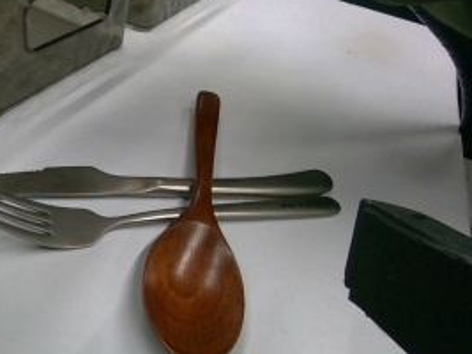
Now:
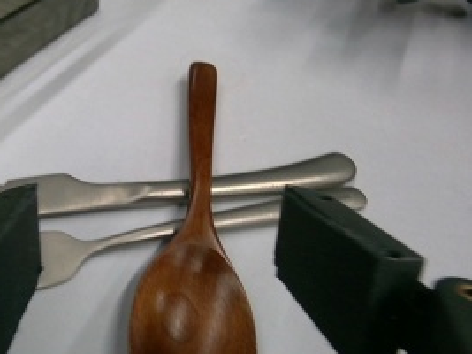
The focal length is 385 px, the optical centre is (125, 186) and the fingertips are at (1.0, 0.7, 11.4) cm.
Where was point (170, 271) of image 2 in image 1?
[177, 240]
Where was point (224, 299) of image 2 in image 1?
[220, 268]
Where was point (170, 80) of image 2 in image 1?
[180, 103]
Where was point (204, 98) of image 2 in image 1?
[208, 118]
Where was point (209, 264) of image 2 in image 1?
[209, 238]
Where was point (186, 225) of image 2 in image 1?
[191, 210]
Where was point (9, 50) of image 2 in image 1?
[49, 70]
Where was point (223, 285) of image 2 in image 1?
[219, 258]
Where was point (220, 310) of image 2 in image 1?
[215, 275]
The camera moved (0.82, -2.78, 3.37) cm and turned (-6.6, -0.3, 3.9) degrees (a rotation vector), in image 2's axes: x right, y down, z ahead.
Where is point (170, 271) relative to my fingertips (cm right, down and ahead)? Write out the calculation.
Match in image 1: (177, 240)
Lens distortion: small
Without the rotation = (177, 240) rotated by (6.6, 0.3, -3.9) degrees = (181, 192)
Shift in y = 192 − 271 = -79 px
Pixels from centre = 192 − 186 = 6 px
Depth = (focal length × move down − pixels from centre × move ahead) ÷ shift = (385 × (-2.78) − 6 × 3.37) ÷ (-79) = (-1070.3 − 20.22) ÷ (-79) = -1090.52 ÷ (-79) = 13.8 cm
Right of the camera = (x − centre x) × depth ÷ focal length = (170 − 125) × 13.8 ÷ 385 = 1.6 cm
Down from the camera = (y − centre y) × depth ÷ focal length = (271 − 186) × 13.8 ÷ 385 = 3.0 cm
Offset = (right, down, depth) − fingertips = (1.6, 3.0, 13.8) − (1.0, 0.7, 11.4) = (0.6, 2.3, 2.4) cm
Would the fingertips close on that exact spot? no
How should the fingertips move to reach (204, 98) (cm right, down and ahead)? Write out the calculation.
Match in image 1: (208, 118)
Lens distortion: small
Without the rotation = (208, 118) rotated by (6.6, 0.3, -3.9) degrees = (206, 65)
Shift in y = 65 − 98 = -33 px
Pixels from centre = 65 − 186 = -121 px
Depth = (focal length × move down − pixels from centre × move ahead) ÷ shift = (385 × (-2.78) − (-121) × 3.37) ÷ (-33) = (-1070.3 − (-407.77)) ÷ (-33) = -662.53 ÷ (-33) = 20.1 cm
Right of the camera = (x − centre x) × depth ÷ focal length = (204 − 125) × 20.1 ÷ 385 = 4.1 cm
Down from the camera = (y − centre y) × depth ÷ focal length = (98 − 186) × 20.1 ÷ 385 = -4.6 cm
Offset = (right, down, depth) − fingertips = (4.1, -4.6, 20.1) − (1.0, 0.7, 11.4) = (3.1, -5.3, 8.7) cm
Would the fingertips close on that exact spot? no
